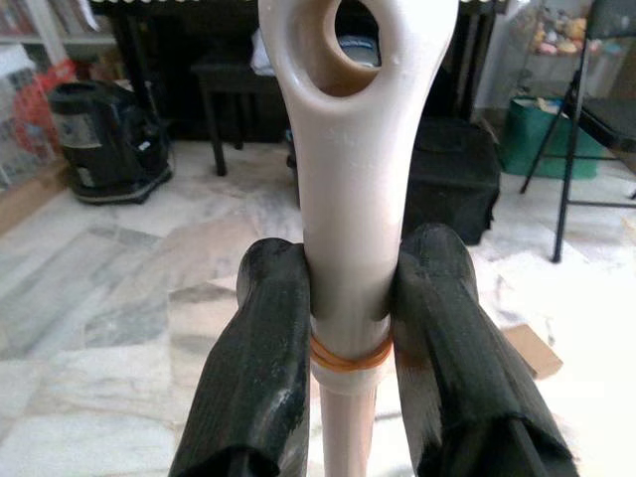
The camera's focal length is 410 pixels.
line length the surface at (519,325) to the surface at (164,287):
37 inches
the surface at (336,323) vs the surface at (519,325) closest:
the surface at (336,323)
farther target (the surface at (327,331), the surface at (565,241)):
the surface at (565,241)
distance camera to the surface at (139,329):
41 inches
